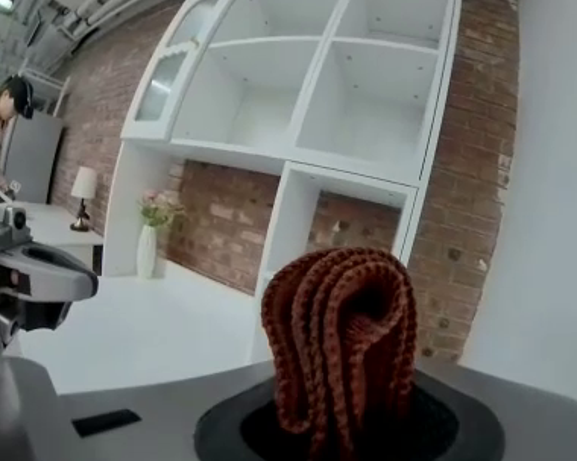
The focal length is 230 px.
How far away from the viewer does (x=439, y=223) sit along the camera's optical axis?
24.63 inches

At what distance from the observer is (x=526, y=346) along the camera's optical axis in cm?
28.1

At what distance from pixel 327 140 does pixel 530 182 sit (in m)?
0.600

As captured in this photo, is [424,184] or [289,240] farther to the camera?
[289,240]

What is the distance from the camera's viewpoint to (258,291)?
535mm

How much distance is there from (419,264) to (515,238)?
0.308m

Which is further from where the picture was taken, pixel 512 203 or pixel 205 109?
pixel 205 109

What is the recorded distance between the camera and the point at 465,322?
0.577 meters

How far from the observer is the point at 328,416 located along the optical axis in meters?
0.060

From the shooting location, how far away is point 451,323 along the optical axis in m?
0.597

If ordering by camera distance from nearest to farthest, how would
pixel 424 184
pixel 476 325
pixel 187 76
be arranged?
1. pixel 424 184
2. pixel 476 325
3. pixel 187 76

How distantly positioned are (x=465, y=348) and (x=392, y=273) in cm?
82.9

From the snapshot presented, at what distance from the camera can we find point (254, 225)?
911 millimetres

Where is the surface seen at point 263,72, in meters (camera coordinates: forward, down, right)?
(0.721, -0.537, -0.111)

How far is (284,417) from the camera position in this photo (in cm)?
6.3

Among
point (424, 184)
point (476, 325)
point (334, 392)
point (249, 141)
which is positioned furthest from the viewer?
point (249, 141)

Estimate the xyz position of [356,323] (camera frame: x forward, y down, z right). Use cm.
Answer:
(6.7, 3.0, 2.0)

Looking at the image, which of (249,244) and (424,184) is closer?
(424,184)

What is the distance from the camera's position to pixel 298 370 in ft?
0.226

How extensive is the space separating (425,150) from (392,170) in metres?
0.080

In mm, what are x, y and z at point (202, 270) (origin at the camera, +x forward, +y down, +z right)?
(1020, 172, -379)

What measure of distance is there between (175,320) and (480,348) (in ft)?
3.753

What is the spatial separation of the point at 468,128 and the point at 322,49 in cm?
54.4
